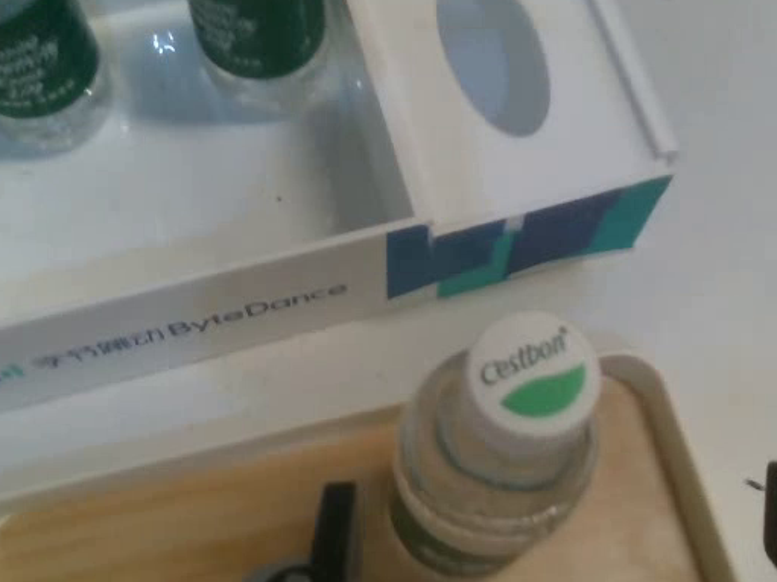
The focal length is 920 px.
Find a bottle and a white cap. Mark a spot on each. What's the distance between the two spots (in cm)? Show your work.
Bottle: pixel (497, 436), depth: about 22.8 cm
White cap: pixel (531, 382), depth: about 22.4 cm
Gap across the image: about 1.6 cm
Depth gap = 22.8 - 22.4 = 0.4 cm
Distance = sqrt(gap across the image^2 + depth gap^2) = sqrt(1.6^2 + 0.4^2) = 1.6 cm
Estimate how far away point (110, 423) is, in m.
0.403
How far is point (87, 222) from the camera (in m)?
0.433
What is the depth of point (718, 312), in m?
0.431
